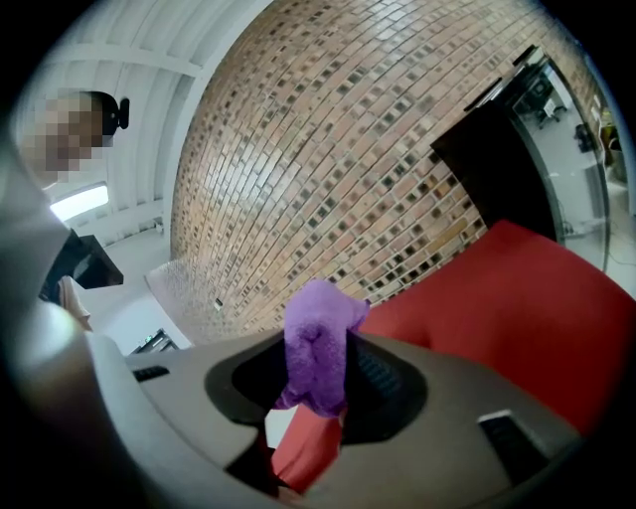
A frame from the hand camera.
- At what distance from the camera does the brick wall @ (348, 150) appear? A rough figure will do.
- ~57 centimeters
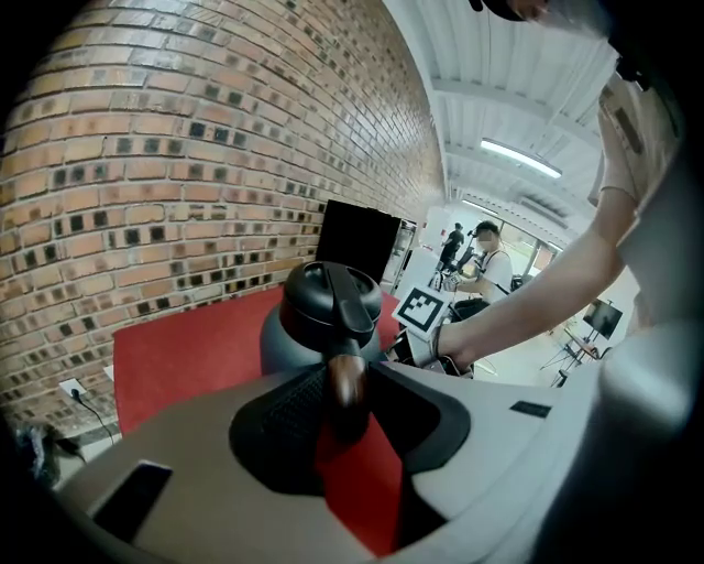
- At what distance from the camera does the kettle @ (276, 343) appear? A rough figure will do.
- ~12 centimeters
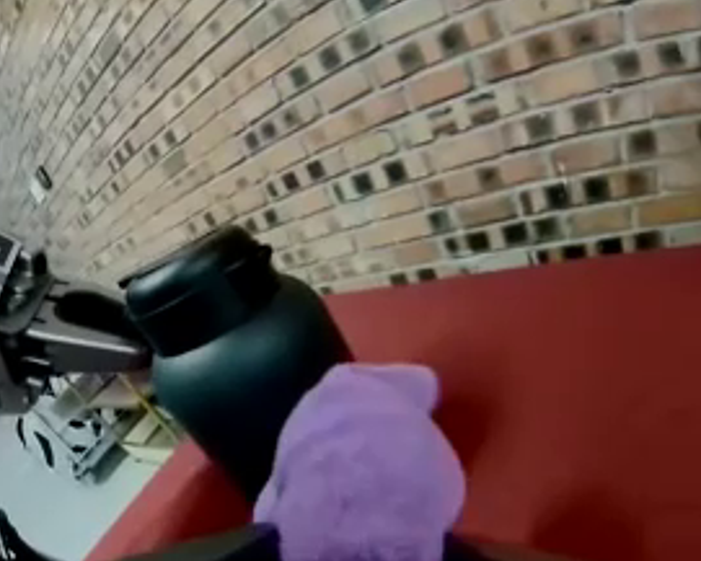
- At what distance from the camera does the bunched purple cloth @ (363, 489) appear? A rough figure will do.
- ~8 centimeters
